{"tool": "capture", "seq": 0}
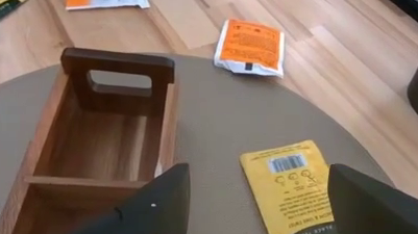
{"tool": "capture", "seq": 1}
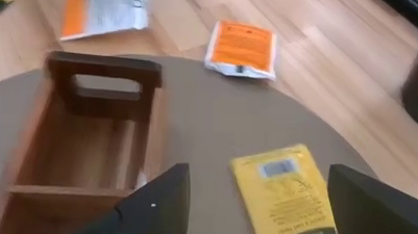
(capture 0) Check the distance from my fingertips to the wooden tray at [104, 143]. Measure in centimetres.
16.2
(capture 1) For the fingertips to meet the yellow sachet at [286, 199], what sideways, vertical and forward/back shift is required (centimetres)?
right 2.7 / down 7.9 / forward 10.7
